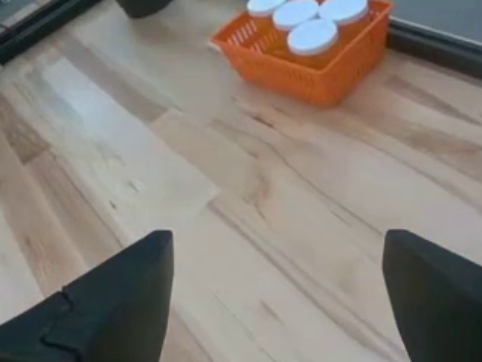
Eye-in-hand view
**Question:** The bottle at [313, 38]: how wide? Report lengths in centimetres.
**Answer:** ~4.3 cm

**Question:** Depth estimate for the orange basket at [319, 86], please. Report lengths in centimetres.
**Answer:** ~44.1 cm

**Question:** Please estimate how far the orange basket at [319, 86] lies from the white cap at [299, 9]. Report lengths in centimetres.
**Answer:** ~8.7 cm

